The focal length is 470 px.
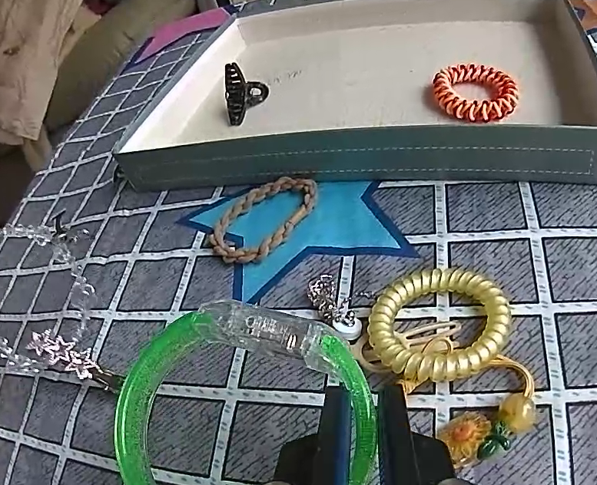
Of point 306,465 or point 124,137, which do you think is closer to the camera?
point 306,465

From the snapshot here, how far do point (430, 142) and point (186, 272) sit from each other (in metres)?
0.140

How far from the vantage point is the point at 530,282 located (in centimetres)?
18.1

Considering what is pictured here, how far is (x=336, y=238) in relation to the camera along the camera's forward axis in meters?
0.229

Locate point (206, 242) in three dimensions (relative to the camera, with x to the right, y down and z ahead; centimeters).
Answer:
(-5.1, -0.1, 25.6)

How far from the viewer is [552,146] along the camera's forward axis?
19.4 centimetres

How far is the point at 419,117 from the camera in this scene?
0.887 ft

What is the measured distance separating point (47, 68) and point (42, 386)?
0.980 metres

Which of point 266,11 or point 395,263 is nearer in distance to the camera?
point 395,263

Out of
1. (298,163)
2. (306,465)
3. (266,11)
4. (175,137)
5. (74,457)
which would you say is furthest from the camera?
(266,11)

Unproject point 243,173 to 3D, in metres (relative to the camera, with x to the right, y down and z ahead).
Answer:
(-0.032, -0.039, 0.269)

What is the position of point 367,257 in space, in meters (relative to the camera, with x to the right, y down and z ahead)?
(0.032, 0.007, 0.215)

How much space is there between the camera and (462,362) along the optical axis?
6.07 inches

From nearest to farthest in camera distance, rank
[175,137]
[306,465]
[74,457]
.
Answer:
[306,465] < [74,457] < [175,137]

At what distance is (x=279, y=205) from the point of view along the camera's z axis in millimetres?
258

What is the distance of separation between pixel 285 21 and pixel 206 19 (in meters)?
0.187

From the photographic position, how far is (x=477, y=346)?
15.8 centimetres

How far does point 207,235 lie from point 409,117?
13.7 centimetres

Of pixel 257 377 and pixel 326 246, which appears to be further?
pixel 326 246

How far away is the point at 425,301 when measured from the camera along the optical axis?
19.2 centimetres

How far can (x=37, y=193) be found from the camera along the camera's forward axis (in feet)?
1.245

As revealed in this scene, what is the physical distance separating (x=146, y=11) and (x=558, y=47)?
3.204ft

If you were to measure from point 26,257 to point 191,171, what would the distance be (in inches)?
6.30
